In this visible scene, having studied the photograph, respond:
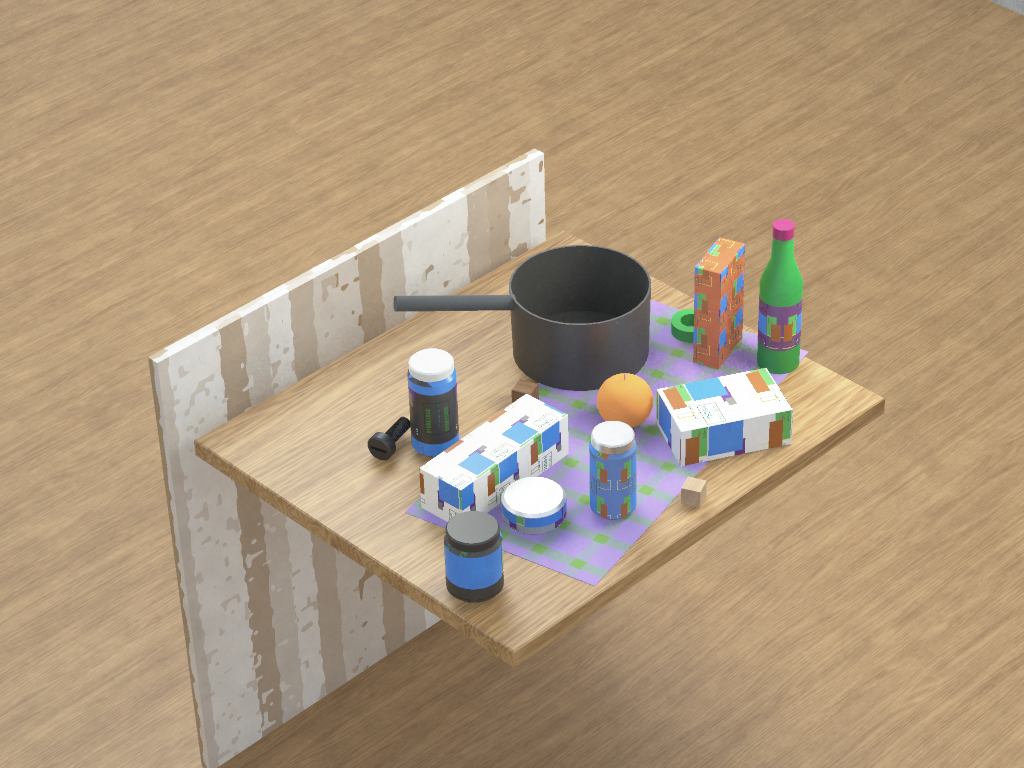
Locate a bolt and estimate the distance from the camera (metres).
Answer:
[388,439], 3.597 metres

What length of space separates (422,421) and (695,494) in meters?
0.381

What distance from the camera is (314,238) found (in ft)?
17.315

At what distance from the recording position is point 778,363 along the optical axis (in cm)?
373.9

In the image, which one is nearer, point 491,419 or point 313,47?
point 491,419

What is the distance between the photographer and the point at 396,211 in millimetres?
5350

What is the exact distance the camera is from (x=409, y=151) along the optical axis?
5535 mm

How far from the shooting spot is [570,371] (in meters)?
3.711

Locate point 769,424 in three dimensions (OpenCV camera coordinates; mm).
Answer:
(347, 55, 3588)

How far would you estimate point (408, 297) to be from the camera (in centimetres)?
367.6

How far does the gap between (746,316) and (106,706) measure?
4.916 ft

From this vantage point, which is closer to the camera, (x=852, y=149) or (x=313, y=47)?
(x=852, y=149)

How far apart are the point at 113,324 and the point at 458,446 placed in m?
1.689

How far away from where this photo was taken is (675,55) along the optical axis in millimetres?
5831

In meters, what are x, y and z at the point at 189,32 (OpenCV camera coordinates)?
(-0.723, -0.788, 5.972)

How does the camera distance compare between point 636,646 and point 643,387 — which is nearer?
point 643,387

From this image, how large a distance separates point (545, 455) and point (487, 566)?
0.917 ft

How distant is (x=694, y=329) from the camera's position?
3.743 meters
